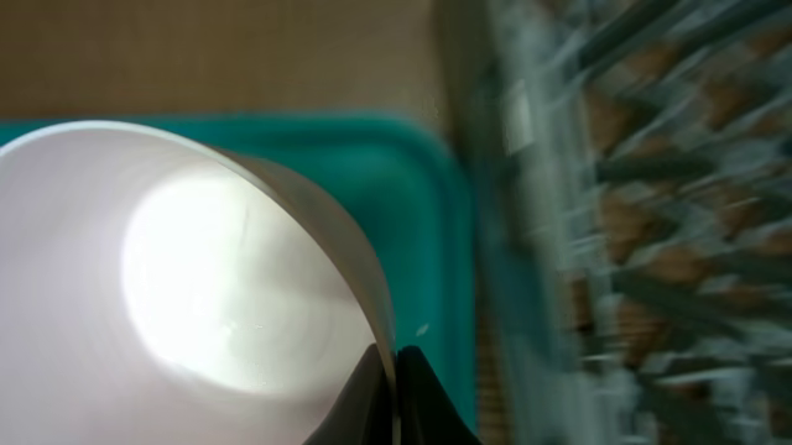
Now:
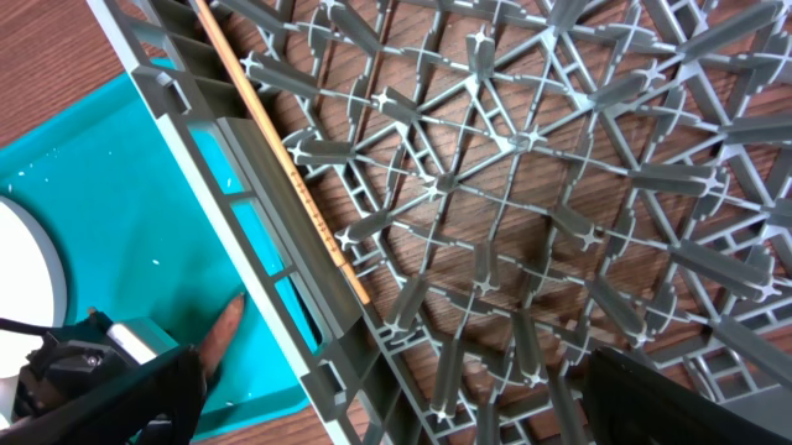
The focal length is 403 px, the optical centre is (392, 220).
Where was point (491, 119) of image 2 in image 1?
out of view
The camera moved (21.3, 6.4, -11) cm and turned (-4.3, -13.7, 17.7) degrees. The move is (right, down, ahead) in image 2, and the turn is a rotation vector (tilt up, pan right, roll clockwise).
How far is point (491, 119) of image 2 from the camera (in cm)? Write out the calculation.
Match in image 1: out of view, so can't triangulate
Estimated depth ≈ 26.3 cm
